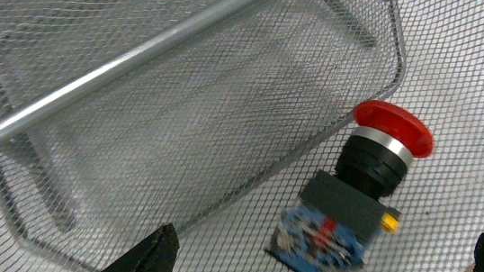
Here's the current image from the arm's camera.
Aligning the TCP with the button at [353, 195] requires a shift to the right.
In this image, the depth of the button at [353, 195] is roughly thirteen centimetres.
